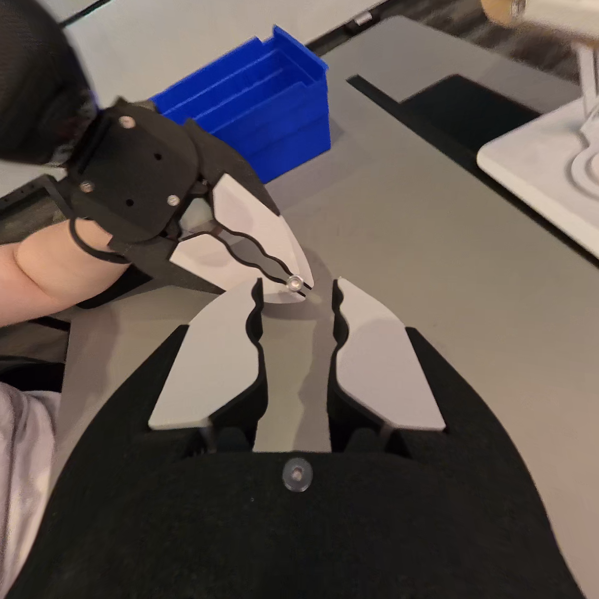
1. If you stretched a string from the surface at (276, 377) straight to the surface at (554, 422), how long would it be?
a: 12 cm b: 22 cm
b
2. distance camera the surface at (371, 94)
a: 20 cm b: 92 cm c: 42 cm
c
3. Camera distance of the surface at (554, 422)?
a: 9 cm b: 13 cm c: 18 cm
c
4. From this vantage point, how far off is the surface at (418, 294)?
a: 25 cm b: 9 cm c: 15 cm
a
